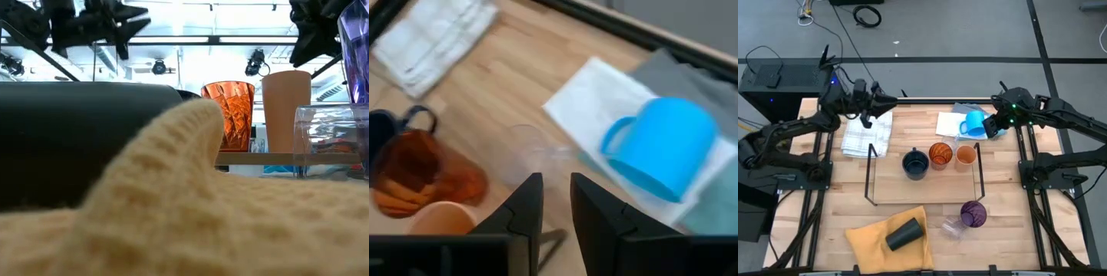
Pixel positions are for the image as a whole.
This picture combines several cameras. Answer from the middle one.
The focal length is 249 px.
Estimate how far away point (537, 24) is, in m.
0.451
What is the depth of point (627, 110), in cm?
33.1
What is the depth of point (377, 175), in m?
0.254
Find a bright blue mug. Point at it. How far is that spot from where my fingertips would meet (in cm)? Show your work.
Where the fingertips would meet: at (560, 182), depth ~ 10.9 cm
Bright blue mug: at (664, 145), depth ~ 23.3 cm
Ahead = object depth - fingertip depth = 23.3 - 10.9 = 12.4 cm
Right of the fingertips ~ 11.0 cm
Down from the fingertips ~ -1.3 cm
Total distance = sqrt(ahead**2 + right**2 + down**2) = sqrt(12.4**2 + 11.0**2 + (-1.3)**2) = 16.6 cm
